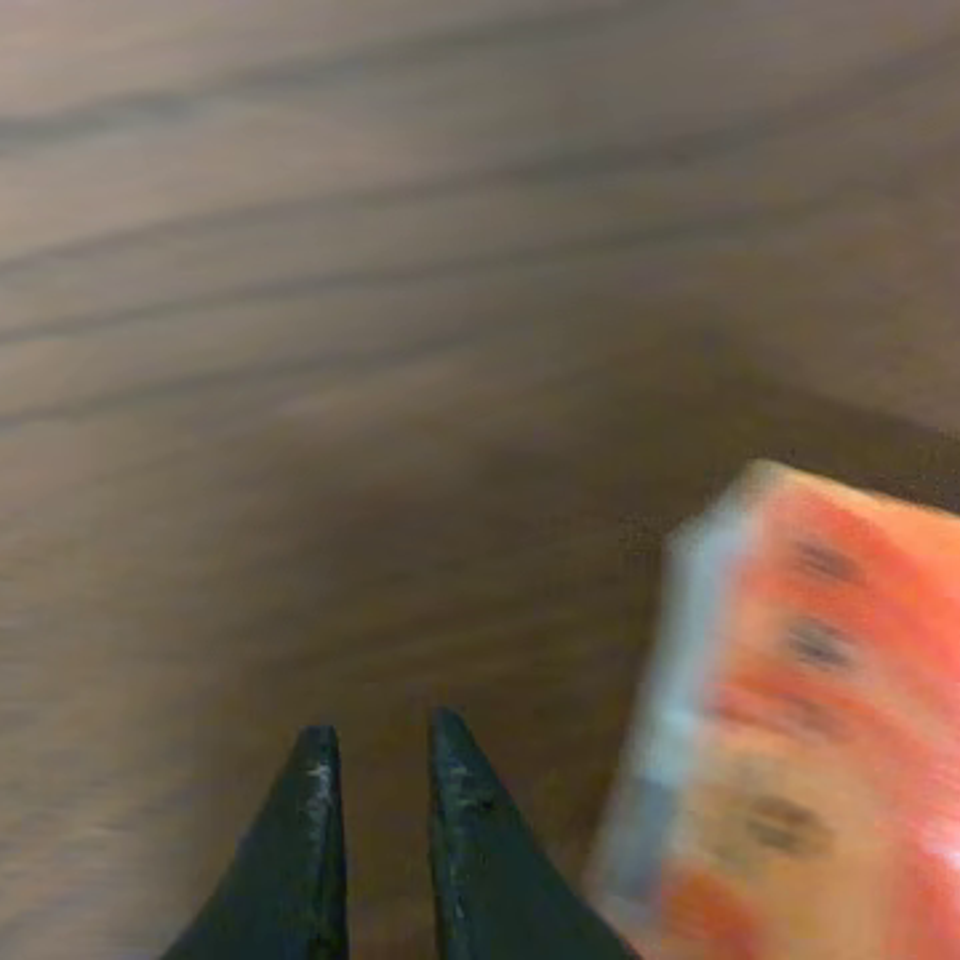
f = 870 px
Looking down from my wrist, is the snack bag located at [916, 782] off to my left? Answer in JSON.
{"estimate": false}

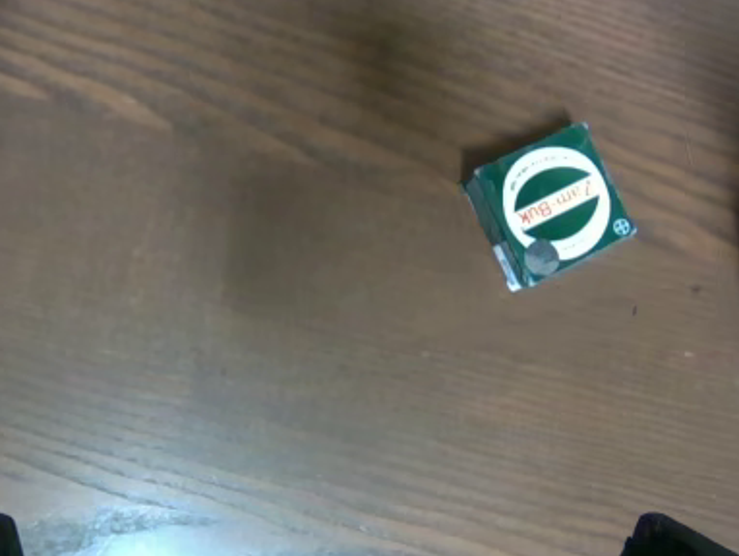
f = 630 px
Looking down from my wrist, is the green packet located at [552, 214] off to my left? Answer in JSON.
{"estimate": false}

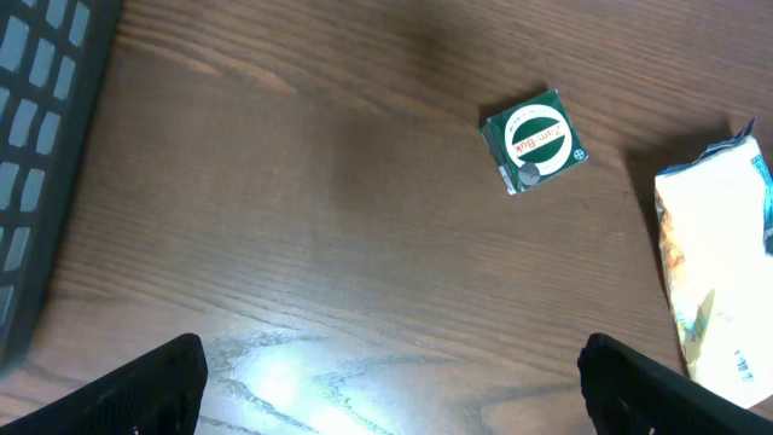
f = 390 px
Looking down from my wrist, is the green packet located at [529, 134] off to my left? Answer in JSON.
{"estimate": false}

